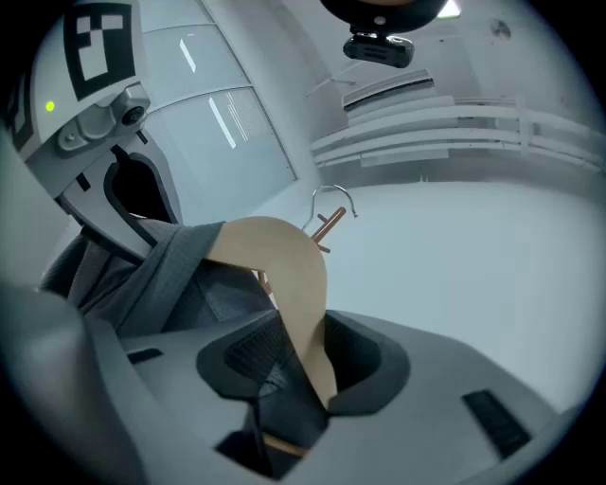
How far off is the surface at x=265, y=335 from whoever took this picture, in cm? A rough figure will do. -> 8 cm
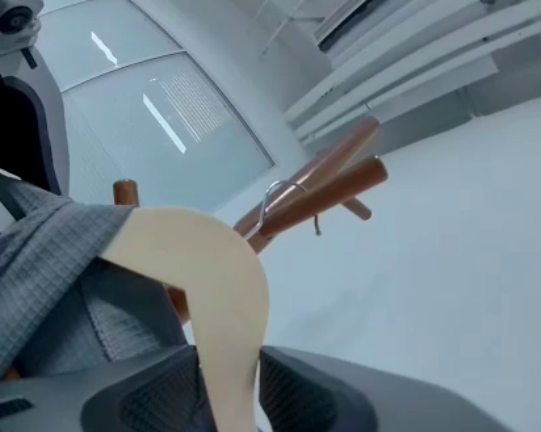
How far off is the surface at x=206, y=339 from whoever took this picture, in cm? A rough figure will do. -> 9 cm
